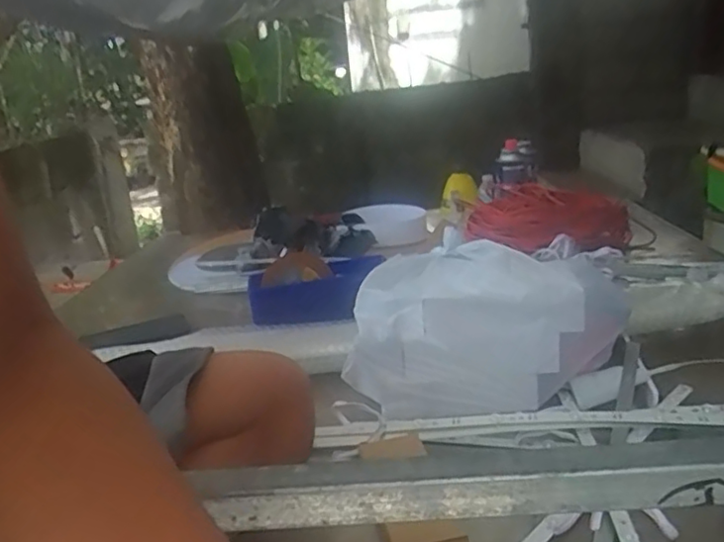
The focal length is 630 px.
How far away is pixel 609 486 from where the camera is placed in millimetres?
253

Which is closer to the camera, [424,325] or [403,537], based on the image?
[403,537]

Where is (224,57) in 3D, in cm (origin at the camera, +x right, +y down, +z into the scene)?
(-45.1, -70.0, 206.7)

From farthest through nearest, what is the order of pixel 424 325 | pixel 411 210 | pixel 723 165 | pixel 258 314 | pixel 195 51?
pixel 723 165 → pixel 195 51 → pixel 411 210 → pixel 258 314 → pixel 424 325

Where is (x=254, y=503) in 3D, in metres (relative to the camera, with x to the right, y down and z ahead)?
(-0.046, 0.099, 0.268)

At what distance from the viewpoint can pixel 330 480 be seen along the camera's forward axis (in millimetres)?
267

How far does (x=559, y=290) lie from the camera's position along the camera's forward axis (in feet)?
2.051

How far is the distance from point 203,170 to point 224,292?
1079 millimetres

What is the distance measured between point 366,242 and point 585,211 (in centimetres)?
41.1

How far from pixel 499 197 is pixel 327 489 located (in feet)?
3.254

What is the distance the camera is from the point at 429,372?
66.9 cm

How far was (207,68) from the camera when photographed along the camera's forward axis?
2.047m

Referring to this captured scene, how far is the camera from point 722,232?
91.27 inches

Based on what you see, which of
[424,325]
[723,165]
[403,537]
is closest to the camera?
[403,537]

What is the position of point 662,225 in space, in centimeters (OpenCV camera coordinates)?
(60.0, -9.2, 124.7)

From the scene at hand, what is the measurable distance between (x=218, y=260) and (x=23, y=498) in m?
1.101

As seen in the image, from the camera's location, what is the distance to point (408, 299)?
2.209 ft

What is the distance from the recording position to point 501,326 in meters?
0.644

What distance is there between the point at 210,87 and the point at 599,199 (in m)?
1.371

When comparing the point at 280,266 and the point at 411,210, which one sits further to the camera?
the point at 411,210

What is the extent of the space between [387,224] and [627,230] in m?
0.473

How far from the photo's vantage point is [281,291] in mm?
874
